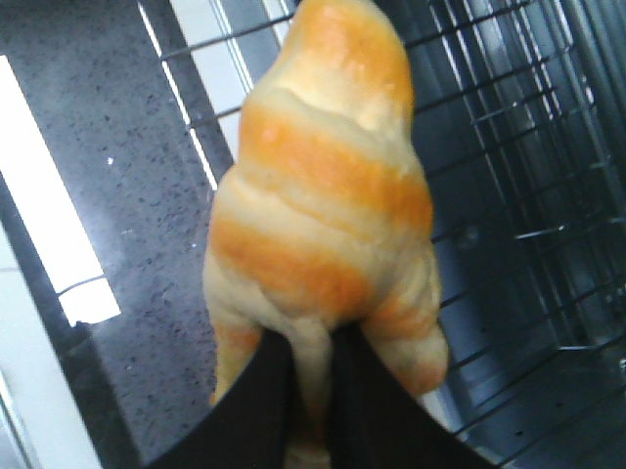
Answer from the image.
From the viewpoint of this photo, the spot at pixel [222, 228] is 10.4 cm away.
Relative to the camera, the spot at pixel [229, 255] sits at a depth of 10.3 cm.
The z-distance from the camera to the spot at pixel [108, 48] is 21.4 cm.
From the look of it, the spot at pixel [248, 282] is 10.0 cm from the camera.
